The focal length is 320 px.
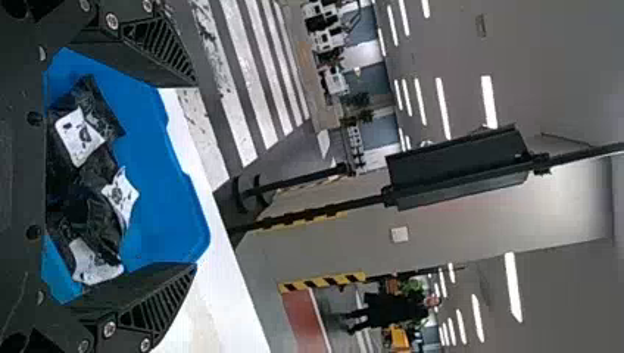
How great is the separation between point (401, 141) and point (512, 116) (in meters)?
7.183

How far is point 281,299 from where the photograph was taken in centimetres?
289.2

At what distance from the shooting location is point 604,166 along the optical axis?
225.8 cm

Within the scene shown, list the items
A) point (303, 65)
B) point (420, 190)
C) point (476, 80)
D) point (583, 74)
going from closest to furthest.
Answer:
1. point (420, 190)
2. point (583, 74)
3. point (476, 80)
4. point (303, 65)

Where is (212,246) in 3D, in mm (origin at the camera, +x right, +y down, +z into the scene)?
(-204, 146, 652)

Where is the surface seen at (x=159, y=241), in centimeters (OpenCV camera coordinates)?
(-23.8, 10.4, 49.5)

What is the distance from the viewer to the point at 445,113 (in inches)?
241.90

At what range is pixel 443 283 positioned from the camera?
8.920m

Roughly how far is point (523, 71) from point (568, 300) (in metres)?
2.386

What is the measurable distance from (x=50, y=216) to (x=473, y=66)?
5020 mm

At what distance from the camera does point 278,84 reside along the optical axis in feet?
14.955

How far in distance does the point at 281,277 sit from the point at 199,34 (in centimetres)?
213.5

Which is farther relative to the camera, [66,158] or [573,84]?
[573,84]

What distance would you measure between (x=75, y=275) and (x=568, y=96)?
3290 mm

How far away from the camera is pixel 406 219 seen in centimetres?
255.5

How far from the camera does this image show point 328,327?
416.7 cm

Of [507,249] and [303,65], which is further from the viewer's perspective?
[303,65]

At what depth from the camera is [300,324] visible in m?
3.219

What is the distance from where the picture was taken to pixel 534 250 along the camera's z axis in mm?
3736

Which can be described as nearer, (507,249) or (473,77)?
(507,249)

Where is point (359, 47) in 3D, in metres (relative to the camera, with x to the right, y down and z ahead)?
(1.499, -4.039, 10.044)

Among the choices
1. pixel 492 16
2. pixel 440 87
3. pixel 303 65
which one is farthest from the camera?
pixel 303 65

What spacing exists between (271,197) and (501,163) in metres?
2.150
